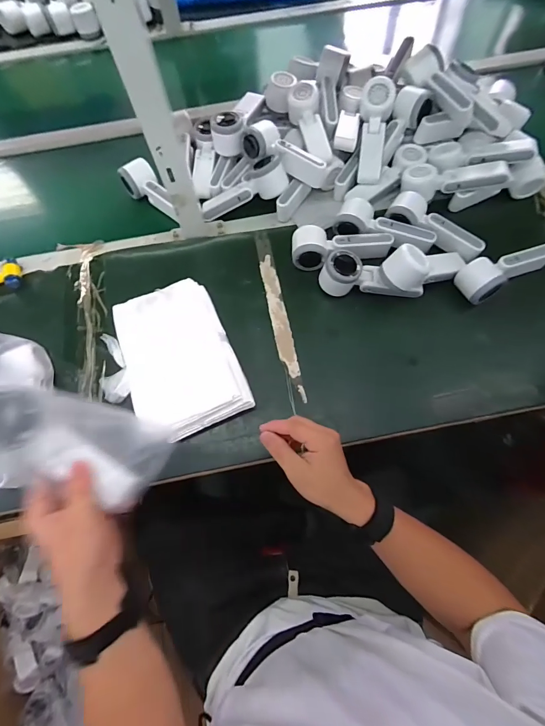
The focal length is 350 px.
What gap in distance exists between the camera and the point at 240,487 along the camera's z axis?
1.007 m

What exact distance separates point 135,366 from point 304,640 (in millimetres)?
424

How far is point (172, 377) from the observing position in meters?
0.516

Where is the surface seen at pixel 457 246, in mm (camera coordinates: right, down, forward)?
(309, -195, 586)

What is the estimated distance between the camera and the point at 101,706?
344 millimetres

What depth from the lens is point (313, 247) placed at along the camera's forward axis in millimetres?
578

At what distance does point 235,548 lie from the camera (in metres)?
0.976

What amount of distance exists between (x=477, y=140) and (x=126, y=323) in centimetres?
69.2

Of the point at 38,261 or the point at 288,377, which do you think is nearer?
the point at 288,377

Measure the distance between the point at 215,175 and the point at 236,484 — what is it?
2.576ft

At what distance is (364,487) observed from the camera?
407 millimetres

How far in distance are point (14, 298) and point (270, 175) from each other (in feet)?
1.651

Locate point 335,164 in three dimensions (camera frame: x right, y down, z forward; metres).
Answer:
(0.115, -0.360, 0.638)

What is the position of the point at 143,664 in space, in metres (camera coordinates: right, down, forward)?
(-0.138, 0.323, 0.376)

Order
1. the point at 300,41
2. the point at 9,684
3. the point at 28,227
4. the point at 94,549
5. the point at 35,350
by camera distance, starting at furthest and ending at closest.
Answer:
the point at 28,227 → the point at 300,41 → the point at 9,684 → the point at 35,350 → the point at 94,549

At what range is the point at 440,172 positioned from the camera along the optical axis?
622 millimetres

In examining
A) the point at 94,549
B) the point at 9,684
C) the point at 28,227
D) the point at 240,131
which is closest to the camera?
the point at 94,549

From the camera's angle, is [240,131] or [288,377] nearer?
[288,377]

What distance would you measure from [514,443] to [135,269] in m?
1.200

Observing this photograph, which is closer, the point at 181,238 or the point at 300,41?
the point at 181,238

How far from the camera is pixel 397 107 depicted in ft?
2.118

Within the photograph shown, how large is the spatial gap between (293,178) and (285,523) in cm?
81.2

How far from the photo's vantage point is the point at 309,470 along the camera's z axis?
38.0 centimetres
